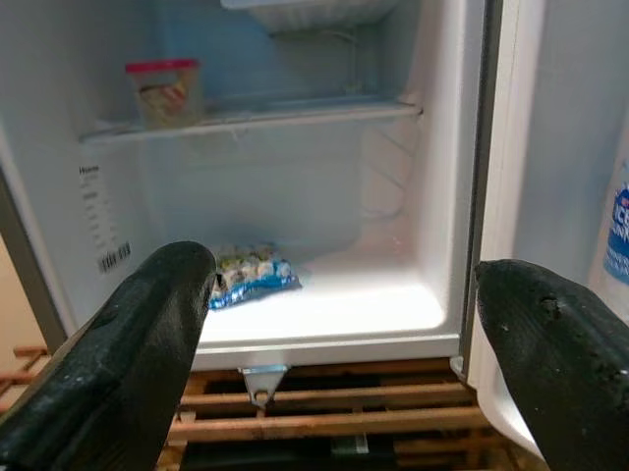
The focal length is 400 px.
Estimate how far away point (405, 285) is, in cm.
45.5
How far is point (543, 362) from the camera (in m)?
0.074
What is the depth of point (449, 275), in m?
0.360
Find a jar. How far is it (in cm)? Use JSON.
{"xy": [164, 90], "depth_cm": 41.0}
